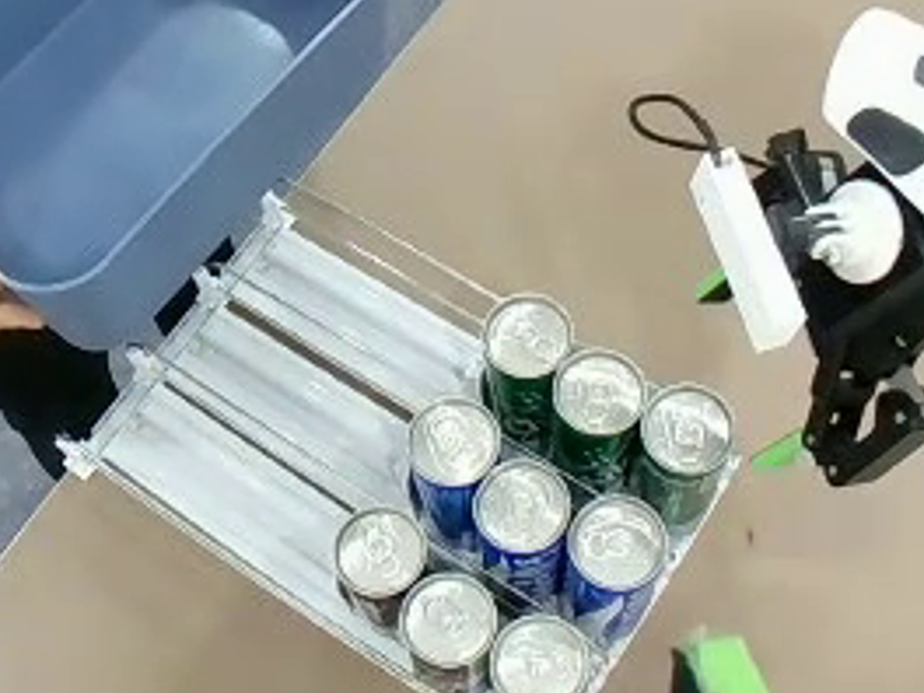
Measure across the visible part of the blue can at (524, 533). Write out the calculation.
Real size ≈ 4.6 cm
Edge pixels: (477, 533), (565, 533)
Apparent size = 565 - 477 = 88 px
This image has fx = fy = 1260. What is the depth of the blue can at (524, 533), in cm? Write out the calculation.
Depth = focal length * real size / apparent size = 1260 * 4.6 / 88 = 65.9 cm
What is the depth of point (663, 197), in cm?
88.5
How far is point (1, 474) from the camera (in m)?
1.84
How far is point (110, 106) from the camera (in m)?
0.75
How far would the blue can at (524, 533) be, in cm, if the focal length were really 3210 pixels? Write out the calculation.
Depth = focal length * real size / apparent size = 3210 * 4.6 / 88 = 167.8 cm
